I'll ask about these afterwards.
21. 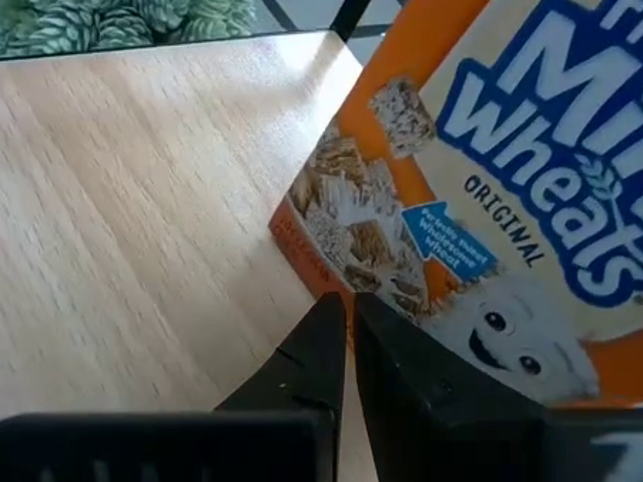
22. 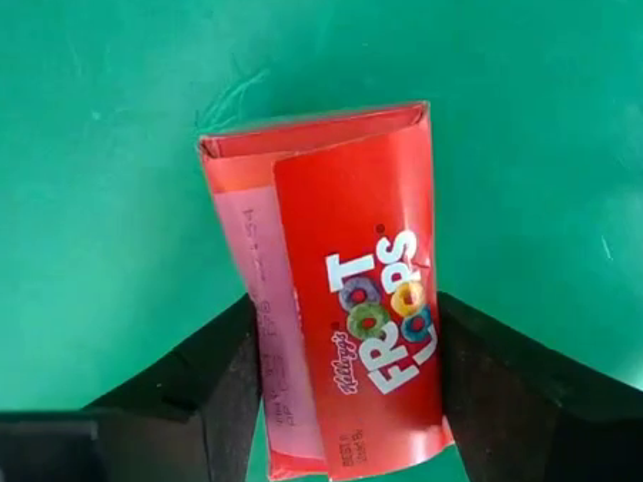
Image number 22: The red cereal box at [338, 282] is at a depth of 9 cm.
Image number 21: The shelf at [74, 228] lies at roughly 11 cm from the camera.
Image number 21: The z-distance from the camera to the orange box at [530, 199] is 7 cm.
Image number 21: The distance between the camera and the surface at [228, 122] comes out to 15 cm.
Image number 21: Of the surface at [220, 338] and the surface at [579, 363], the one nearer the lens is the surface at [579, 363].
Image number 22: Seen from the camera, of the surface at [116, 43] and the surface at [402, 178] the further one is the surface at [116, 43].
